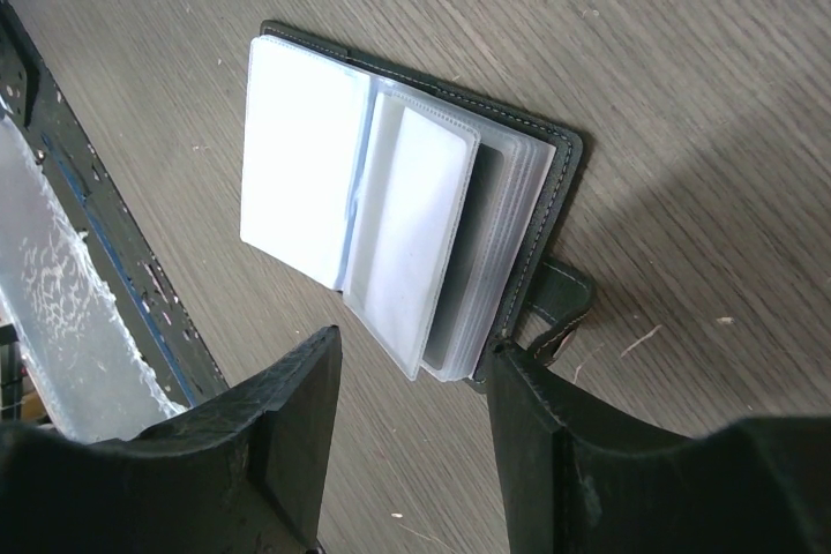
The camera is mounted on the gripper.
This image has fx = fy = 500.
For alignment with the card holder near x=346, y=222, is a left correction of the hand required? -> Yep.
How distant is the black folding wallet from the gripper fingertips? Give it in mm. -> ~53mm.
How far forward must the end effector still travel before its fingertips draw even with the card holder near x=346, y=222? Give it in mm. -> ~71mm.
